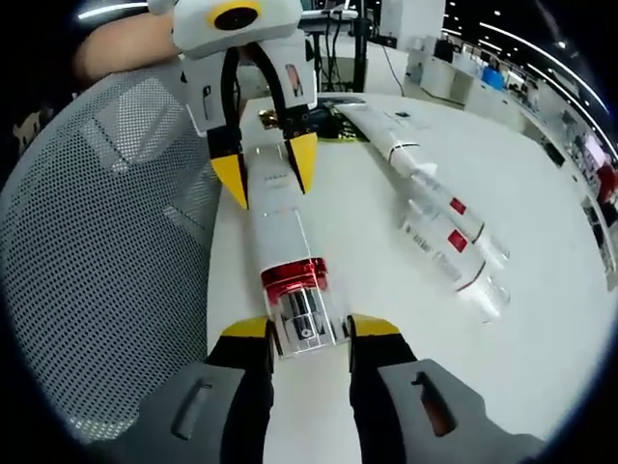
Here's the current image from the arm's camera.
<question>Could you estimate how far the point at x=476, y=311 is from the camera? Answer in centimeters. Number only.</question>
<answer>11.5</answer>
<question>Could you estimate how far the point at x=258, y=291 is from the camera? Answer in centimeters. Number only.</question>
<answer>13.5</answer>
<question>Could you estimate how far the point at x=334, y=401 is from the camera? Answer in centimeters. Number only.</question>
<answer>9.2</answer>
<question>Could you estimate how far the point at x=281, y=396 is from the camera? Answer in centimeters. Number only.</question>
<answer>9.4</answer>
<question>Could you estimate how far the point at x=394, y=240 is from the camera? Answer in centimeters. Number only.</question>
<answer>15.5</answer>
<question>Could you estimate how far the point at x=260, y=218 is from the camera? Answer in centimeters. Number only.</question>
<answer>12.8</answer>
